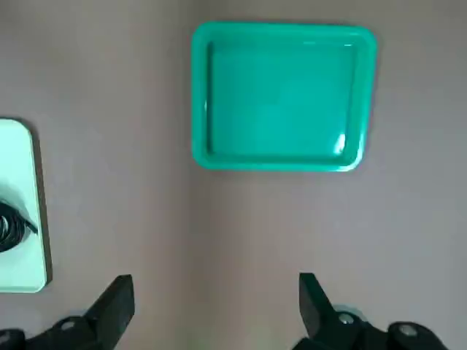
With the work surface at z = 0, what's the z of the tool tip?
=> The tips are 0.429 m up.
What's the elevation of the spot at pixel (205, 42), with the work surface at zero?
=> It's 0.021 m up.
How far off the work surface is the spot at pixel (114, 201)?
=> Its height is 0.000 m.
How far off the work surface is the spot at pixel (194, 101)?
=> It's 0.024 m up.
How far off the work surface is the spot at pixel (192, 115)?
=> Its height is 0.023 m.
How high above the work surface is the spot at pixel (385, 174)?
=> Its height is 0.000 m.
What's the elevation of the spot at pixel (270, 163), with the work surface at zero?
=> It's 0.017 m up.
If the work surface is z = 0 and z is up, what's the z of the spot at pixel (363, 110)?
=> Its height is 0.016 m.
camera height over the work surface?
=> The camera is at 0.568 m.
